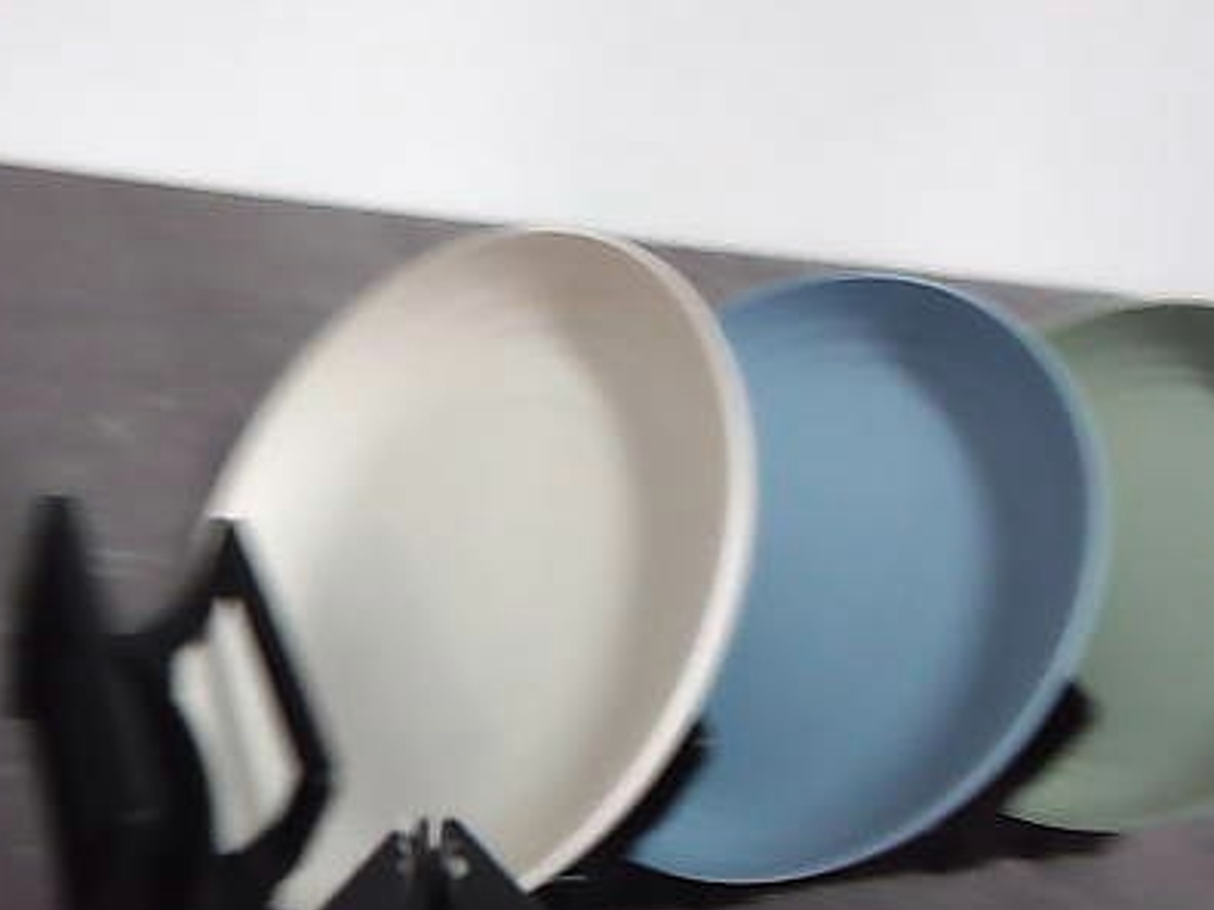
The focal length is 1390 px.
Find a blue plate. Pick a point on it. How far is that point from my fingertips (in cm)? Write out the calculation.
Where the fingertips would meet: at (429, 868), depth ≈ 13.3 cm
Blue plate: at (929, 551), depth ≈ 42.8 cm
Forward = object depth - fingertip depth = 42.8 - 13.3 = 29.5 cm
Right of the fingertips ≈ 15.3 cm
Down from the fingertips ≈ -3.8 cm
Straight-line distance = √(forward² + right² + down²) = √(29.5² + 15.3² + (-3.8)²) = 33.4 cm
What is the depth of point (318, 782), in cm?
35.4
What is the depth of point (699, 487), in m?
0.35
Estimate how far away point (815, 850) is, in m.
0.40
